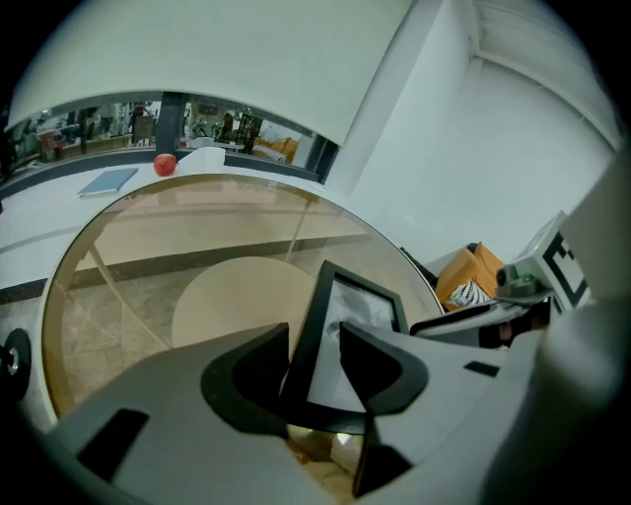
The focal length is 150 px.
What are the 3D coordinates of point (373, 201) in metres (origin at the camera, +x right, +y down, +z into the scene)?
(0.432, -0.387, 1.055)

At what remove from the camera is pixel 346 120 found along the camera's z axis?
0.683 metres

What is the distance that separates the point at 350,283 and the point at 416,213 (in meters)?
1.750

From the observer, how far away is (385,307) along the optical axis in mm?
142

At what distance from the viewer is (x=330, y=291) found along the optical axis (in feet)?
0.434

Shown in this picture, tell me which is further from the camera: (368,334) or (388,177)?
(388,177)

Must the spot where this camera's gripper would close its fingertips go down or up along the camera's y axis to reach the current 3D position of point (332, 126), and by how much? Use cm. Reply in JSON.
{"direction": "up", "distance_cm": 74.6}

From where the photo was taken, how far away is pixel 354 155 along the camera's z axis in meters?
0.787

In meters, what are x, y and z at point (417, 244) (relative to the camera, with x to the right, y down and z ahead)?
(1.155, -0.099, 1.506)

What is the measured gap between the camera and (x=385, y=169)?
87.1 cm

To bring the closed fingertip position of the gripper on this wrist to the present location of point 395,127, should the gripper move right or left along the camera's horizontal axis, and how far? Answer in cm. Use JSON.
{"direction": "right", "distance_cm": 45.7}

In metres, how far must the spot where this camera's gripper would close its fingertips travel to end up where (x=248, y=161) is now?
0.841

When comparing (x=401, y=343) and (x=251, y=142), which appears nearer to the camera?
(x=401, y=343)

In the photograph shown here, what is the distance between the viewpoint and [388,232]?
1.706 m

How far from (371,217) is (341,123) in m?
0.754

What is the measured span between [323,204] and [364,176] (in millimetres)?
524

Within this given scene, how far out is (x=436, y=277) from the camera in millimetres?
1413

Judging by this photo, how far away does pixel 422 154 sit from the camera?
1.000m

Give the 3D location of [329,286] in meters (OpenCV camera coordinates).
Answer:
(0.013, 0.031, 0.135)

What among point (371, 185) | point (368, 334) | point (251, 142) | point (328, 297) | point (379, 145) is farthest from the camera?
point (251, 142)

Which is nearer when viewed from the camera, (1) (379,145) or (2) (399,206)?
(1) (379,145)

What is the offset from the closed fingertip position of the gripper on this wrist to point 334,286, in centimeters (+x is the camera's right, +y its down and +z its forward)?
(1.0, -2.1, 2.8)

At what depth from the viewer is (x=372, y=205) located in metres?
1.086

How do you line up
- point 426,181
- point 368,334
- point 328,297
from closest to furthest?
point 368,334 → point 328,297 → point 426,181

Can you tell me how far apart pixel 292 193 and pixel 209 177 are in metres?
0.235

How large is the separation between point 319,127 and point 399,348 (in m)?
0.906

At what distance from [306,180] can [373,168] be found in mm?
425
